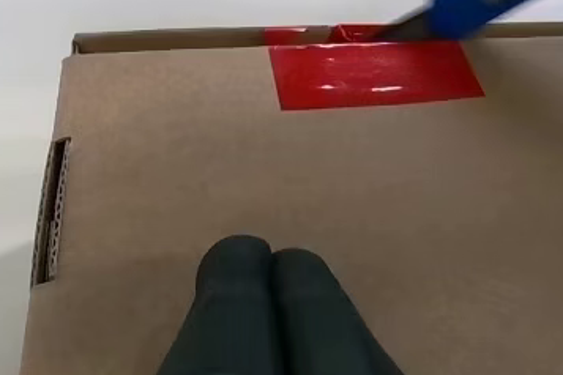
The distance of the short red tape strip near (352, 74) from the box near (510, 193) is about 45 millimetres.
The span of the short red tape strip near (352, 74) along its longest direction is 47 millimetres.
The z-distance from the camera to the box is 123 millimetres.
